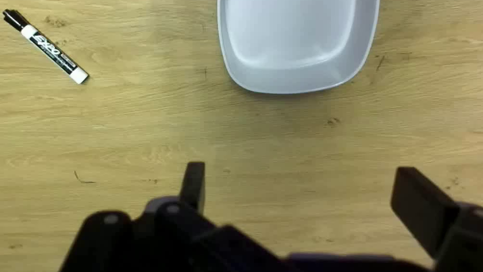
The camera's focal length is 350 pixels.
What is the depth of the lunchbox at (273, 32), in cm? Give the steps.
Actual span ≈ 18.4 cm
Edge pixels: (218, 32), (374, 32)
Span in the image = 374 − 218 = 156 px
Depth = focal length × actual span ÷ span in the image = 350 × 18.4 ÷ 156 = 41.3 cm
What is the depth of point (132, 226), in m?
0.117
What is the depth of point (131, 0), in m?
0.438
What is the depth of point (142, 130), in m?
0.544
